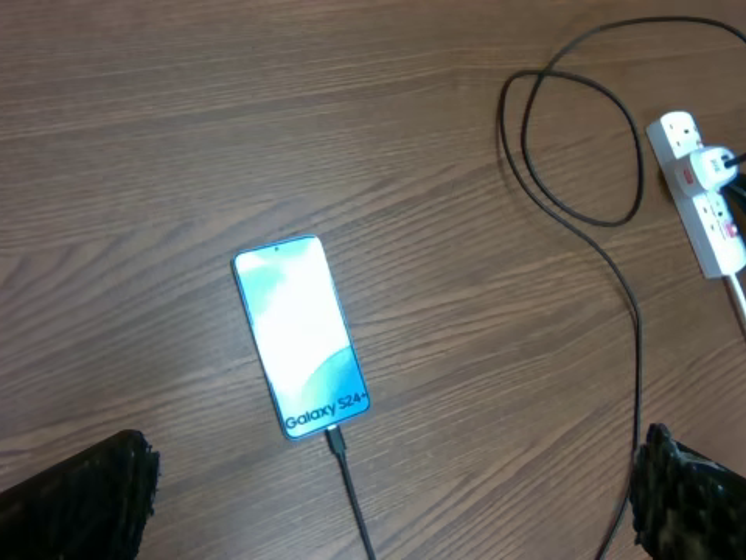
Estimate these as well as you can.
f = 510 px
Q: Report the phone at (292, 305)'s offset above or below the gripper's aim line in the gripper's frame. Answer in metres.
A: down: 0.131
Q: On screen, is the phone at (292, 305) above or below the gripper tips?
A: above
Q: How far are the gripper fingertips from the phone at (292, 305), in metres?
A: 0.337
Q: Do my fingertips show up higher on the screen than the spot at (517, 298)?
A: no
